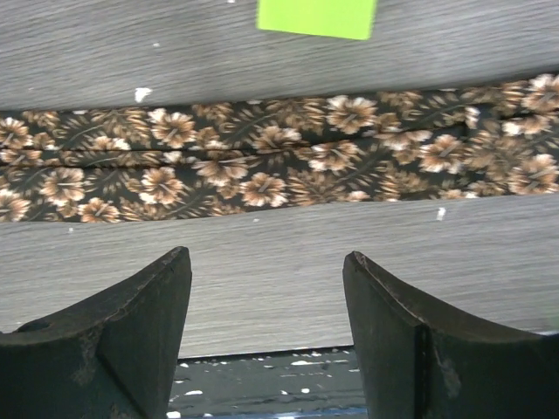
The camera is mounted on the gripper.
Input: By how much should the gripper move forward to bring its tips level with the strip seen at (544, 134)? Tell me briefly.
Output: 7.6 cm along the approach axis.
Input: By how much should the gripper move forward to bring its tips level with the small lime-green block seen at (323, 17)? Tell me briefly.
Output: 8.9 cm along the approach axis.
Input: Operator question: is the strip seen at (544, 134) to the gripper's left in this view? True or false?
Output: false
Input: Does the small lime-green block seen at (323, 17) lie on the left-hand or right-hand side of the gripper? Tell me briefly.
Output: Right, I think.
